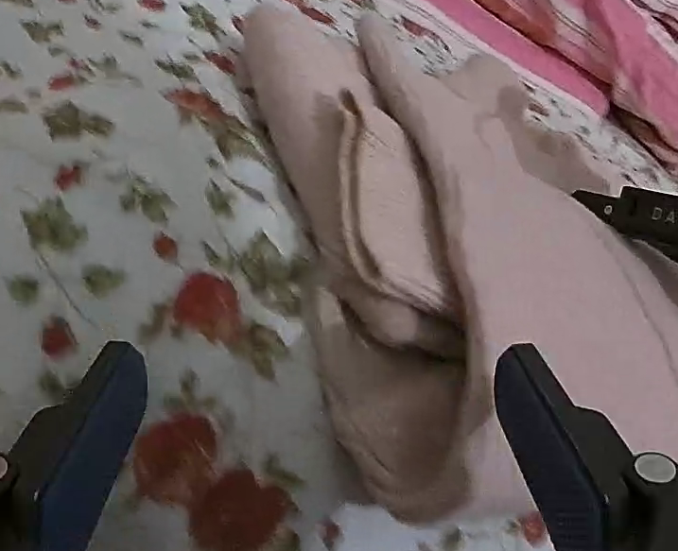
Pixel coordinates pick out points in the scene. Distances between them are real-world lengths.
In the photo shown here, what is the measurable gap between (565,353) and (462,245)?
48 millimetres

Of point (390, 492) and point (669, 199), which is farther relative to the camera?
point (669, 199)

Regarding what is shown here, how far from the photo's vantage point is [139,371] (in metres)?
0.107

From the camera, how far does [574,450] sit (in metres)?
0.083

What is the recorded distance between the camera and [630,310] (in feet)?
0.680

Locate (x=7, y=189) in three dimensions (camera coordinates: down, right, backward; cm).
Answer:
(-1.9, -7.9, -12.1)

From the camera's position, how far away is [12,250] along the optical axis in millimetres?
115

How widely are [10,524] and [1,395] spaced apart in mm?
39

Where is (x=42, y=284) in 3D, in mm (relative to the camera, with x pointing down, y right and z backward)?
(3, -65, -116)

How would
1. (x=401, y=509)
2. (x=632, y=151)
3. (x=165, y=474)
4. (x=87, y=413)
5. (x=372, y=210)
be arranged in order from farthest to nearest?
1. (x=632, y=151)
2. (x=372, y=210)
3. (x=401, y=509)
4. (x=165, y=474)
5. (x=87, y=413)

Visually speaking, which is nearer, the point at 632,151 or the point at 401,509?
the point at 401,509

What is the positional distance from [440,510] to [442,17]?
16.96 inches

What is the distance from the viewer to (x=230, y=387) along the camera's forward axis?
133 mm

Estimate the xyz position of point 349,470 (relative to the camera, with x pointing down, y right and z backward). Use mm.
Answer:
(49, 3, -141)

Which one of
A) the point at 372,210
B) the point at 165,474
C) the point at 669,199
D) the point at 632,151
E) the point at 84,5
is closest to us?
the point at 165,474

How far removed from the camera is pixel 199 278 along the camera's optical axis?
0.142 metres

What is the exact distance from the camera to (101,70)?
0.166 m

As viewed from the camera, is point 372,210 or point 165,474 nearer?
point 165,474

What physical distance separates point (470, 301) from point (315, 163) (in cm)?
6.5

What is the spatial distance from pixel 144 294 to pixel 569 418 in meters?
0.095

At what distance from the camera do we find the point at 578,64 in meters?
0.573

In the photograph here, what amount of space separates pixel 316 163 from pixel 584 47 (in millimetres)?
503

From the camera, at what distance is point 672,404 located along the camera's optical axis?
192mm
